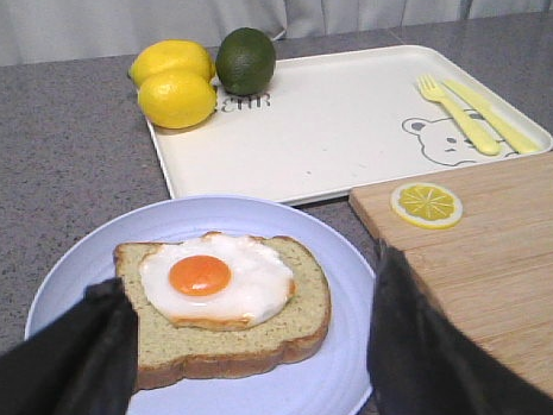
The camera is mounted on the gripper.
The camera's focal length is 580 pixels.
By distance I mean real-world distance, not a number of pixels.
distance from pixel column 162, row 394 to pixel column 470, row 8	744 mm
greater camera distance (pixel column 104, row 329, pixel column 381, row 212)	pixel column 381, row 212
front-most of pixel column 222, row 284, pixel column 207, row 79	pixel column 222, row 284
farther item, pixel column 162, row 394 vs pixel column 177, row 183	pixel column 177, row 183
